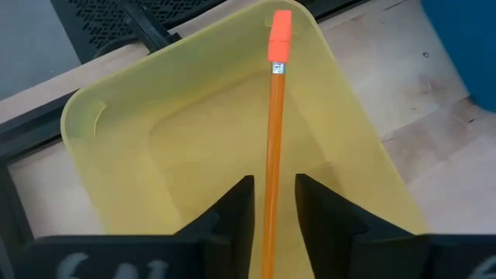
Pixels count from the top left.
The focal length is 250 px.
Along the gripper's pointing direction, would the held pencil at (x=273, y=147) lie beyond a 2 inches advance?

no

